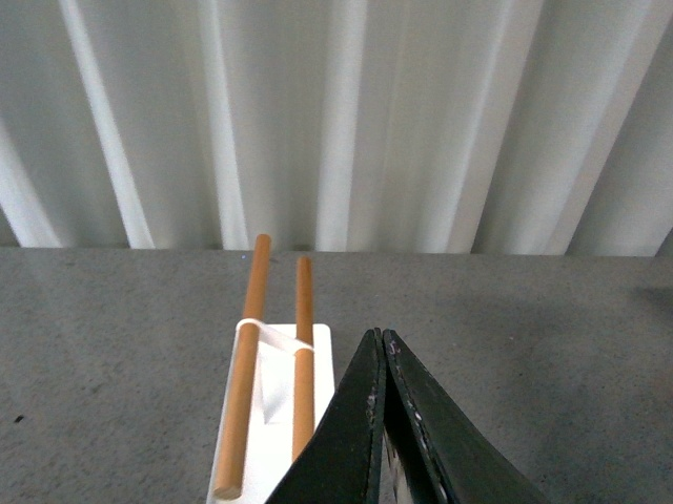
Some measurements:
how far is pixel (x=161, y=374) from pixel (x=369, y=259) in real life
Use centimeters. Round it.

33

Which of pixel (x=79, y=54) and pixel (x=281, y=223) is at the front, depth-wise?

pixel (x=79, y=54)

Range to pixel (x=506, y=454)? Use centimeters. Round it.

38

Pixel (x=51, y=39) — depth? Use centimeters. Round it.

48

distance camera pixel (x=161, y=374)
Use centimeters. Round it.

44

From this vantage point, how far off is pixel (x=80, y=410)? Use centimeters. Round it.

40

